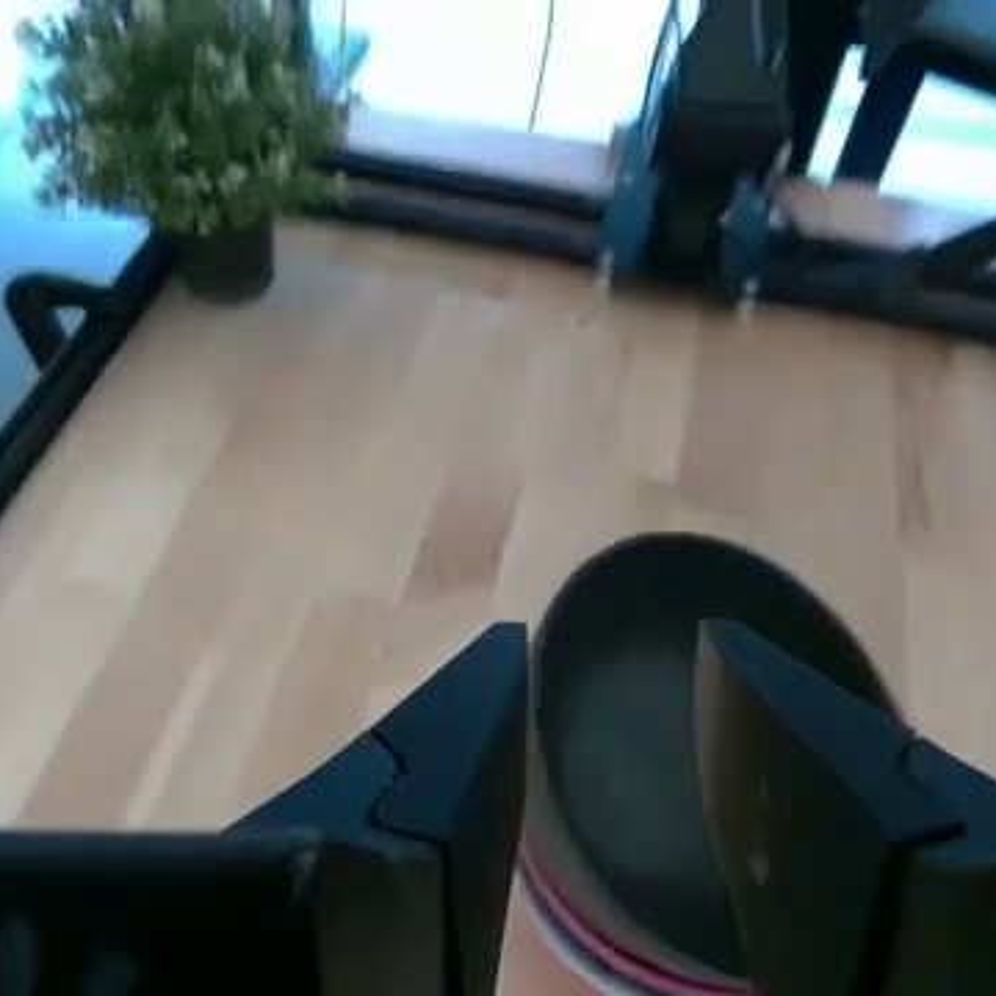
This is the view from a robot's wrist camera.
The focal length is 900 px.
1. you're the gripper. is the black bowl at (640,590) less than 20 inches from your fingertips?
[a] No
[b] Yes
b
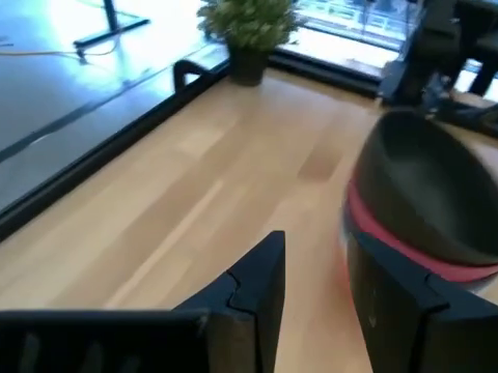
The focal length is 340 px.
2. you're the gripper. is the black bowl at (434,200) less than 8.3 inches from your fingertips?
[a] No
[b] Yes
a
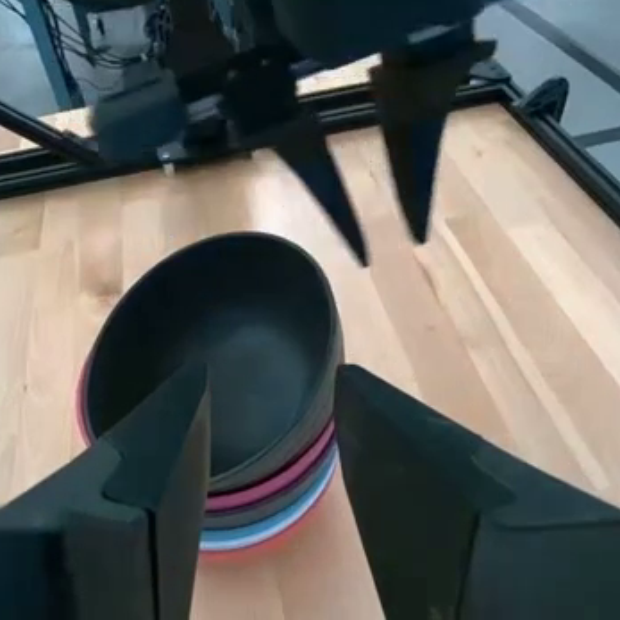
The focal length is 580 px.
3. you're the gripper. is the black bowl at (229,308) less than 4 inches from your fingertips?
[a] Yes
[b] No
b
